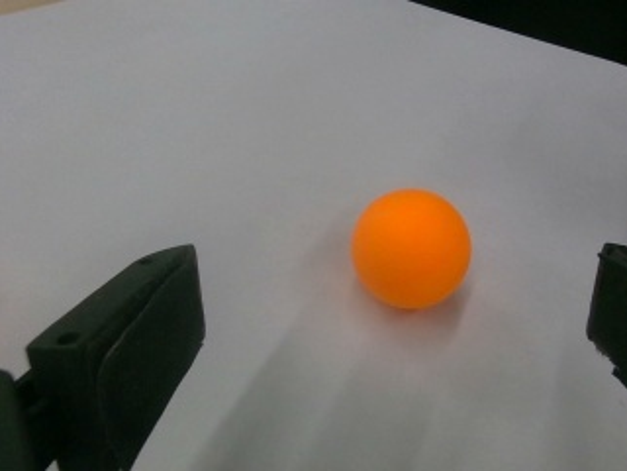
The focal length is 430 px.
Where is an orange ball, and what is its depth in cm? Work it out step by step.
Pixel: (410, 244)
Edges: (410, 189), (410, 309)
Size in pixels = 309 − 189 = 120 px
Physical size ≈ 3.8 cm
Depth = focal length × physical size ÷ size in pixels = 430 × 3.8 ÷ 120 = 13.6 cm
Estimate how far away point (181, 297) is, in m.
0.081
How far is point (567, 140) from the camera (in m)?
0.247
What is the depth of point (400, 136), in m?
0.229
